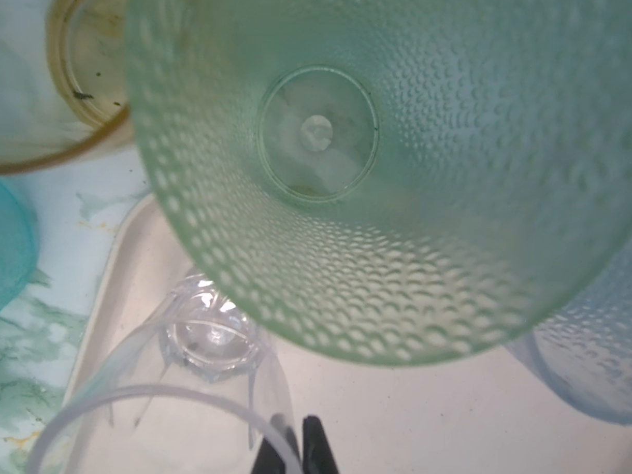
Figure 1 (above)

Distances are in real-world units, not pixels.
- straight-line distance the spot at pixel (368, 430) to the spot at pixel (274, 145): 132 mm.
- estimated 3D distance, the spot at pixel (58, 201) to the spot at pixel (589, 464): 279 mm.
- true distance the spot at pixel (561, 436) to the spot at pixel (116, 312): 221 mm.
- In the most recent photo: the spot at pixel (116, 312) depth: 139 mm.
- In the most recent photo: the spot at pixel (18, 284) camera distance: 126 mm.
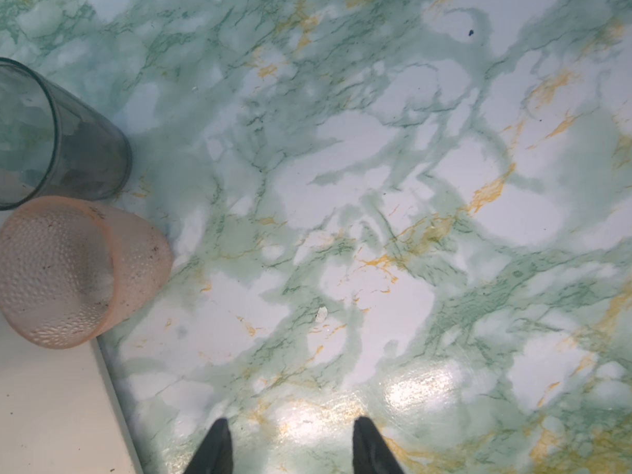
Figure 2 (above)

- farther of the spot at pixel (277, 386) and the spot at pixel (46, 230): The spot at pixel (277, 386).
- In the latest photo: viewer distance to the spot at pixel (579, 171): 222 mm.
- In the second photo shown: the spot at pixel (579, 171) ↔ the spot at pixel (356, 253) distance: 139 mm.
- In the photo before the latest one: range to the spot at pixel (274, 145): 140 mm.
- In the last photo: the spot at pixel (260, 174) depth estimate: 236 mm.
